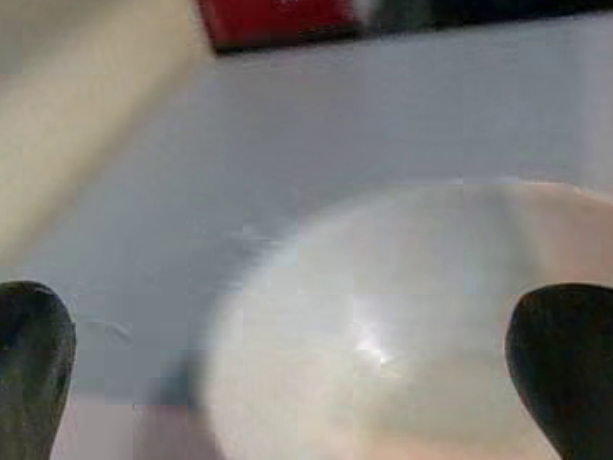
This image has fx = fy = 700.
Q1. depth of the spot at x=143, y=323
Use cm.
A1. 33.5

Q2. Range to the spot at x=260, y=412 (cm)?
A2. 23.7

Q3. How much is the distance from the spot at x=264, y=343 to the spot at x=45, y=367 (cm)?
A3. 16.6

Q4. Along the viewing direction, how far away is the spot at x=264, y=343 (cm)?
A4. 24.8

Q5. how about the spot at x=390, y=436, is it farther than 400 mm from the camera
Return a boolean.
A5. false

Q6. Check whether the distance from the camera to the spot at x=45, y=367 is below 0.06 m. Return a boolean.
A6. false

